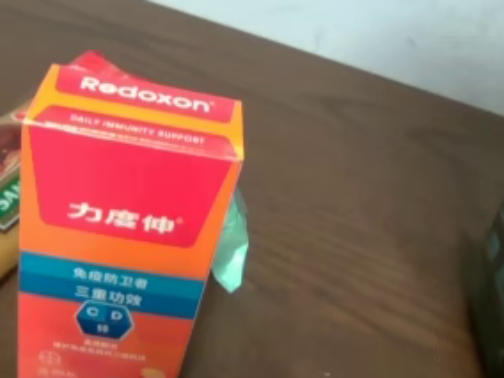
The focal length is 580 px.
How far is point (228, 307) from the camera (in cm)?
31.8
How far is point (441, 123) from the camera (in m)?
0.55
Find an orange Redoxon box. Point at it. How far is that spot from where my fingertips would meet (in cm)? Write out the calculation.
Where the fingertips would meet: pixel (203, 375), depth ≈ 9.5 cm
Orange Redoxon box: pixel (132, 158), depth ≈ 17.8 cm
Ahead = object depth − fingertip depth = 17.8 − 9.5 = 8.3 cm
Right of the fingertips ≈ -2.3 cm
Down from the fingertips ≈ -3.8 cm
Total distance = √(ahead² + right² + down²) = √(8.3² + (-2.3)² + (-3.8)²) = 9.4 cm
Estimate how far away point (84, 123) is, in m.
0.17
